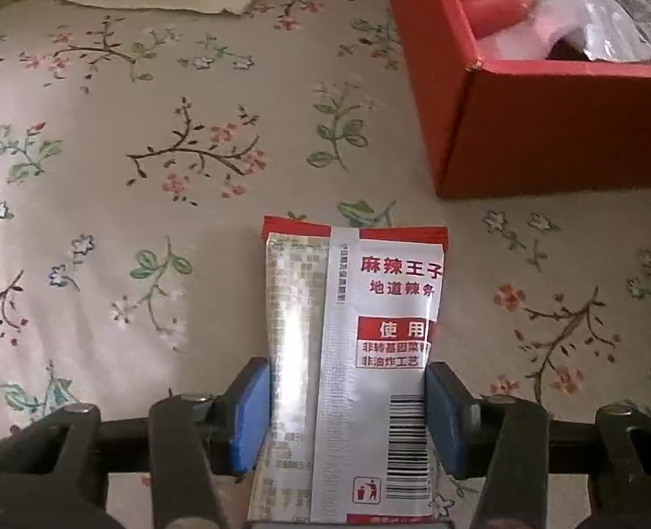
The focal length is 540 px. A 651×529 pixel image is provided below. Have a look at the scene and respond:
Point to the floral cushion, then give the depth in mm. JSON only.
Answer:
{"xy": [92, 180], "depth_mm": 195}

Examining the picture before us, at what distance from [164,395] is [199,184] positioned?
78 millimetres

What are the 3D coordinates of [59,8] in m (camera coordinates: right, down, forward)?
(-0.146, -0.137, 0.241)

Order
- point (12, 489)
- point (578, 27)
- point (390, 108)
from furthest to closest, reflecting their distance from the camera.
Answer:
1. point (390, 108)
2. point (578, 27)
3. point (12, 489)

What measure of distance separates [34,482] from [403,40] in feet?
0.697

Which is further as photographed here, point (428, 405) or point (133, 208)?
point (133, 208)

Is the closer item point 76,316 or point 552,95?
point 552,95

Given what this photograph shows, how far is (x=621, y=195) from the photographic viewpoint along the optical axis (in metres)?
0.192

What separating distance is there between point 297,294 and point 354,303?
0.017 metres

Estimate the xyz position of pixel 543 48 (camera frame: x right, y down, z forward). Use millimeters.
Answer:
(79, -79, 173)

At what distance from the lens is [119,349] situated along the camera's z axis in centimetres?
17.0

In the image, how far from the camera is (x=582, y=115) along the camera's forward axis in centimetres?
14.5

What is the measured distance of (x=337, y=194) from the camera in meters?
0.193

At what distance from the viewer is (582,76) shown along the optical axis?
128 millimetres

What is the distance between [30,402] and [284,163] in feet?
0.420

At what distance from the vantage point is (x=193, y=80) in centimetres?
21.5

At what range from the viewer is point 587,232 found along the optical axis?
0.186m

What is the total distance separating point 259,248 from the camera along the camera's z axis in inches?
7.17
